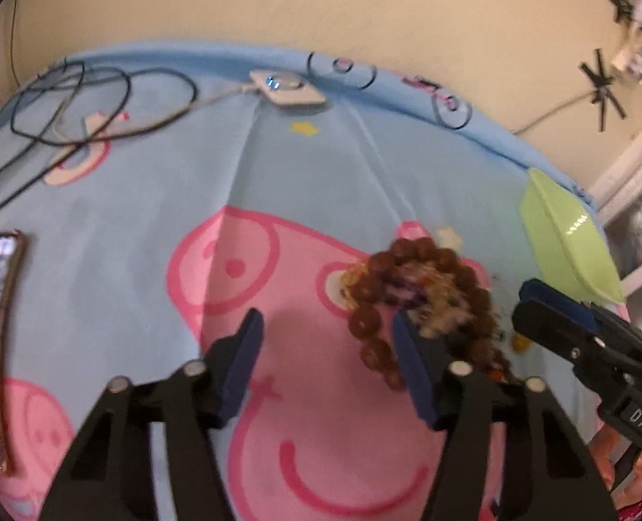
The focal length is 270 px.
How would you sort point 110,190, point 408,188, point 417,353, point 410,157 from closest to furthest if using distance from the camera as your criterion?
point 417,353 < point 110,190 < point 408,188 < point 410,157

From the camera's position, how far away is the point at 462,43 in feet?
0.772

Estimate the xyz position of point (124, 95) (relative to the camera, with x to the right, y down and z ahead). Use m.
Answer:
(-0.217, -0.178, 0.199)

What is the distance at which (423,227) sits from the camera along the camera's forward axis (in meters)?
0.197

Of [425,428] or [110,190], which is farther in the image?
[110,190]

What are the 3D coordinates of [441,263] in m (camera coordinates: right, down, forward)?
(0.073, 0.002, 0.155)

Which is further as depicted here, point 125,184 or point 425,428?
point 125,184

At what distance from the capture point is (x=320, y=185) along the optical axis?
0.191 metres

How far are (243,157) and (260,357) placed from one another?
0.464ft

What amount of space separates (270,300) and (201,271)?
0.040m

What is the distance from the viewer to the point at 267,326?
13.1 centimetres

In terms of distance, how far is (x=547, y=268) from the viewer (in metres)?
0.204

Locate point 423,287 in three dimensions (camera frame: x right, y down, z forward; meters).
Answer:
(0.059, 0.016, 0.150)

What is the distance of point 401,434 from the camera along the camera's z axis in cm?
11.7

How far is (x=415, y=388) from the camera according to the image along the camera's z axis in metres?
0.083

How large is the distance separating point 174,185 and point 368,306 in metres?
0.143

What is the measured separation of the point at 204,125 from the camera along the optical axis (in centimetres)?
19.7

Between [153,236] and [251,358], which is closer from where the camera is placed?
[251,358]

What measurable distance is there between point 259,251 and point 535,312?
0.153 m

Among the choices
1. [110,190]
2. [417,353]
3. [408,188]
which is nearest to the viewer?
[417,353]

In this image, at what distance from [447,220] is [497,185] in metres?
0.146

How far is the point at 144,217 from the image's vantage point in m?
0.141

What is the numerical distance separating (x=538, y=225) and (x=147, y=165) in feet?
1.194
